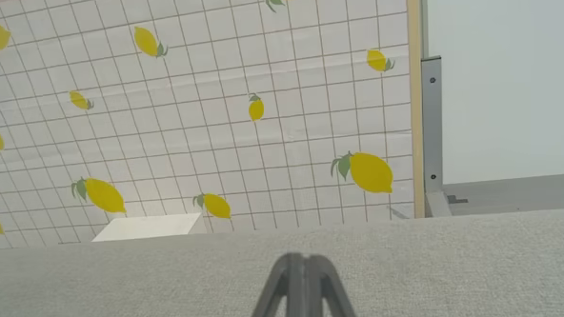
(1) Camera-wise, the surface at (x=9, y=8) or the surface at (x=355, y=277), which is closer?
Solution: the surface at (x=355, y=277)
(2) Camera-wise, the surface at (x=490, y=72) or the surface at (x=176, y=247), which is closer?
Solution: the surface at (x=176, y=247)
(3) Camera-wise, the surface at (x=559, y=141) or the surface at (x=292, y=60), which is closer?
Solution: the surface at (x=292, y=60)
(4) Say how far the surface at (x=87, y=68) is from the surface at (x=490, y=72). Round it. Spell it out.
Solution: eighty-two centimetres
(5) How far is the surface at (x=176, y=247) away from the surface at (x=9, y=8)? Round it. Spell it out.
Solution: seventy-three centimetres
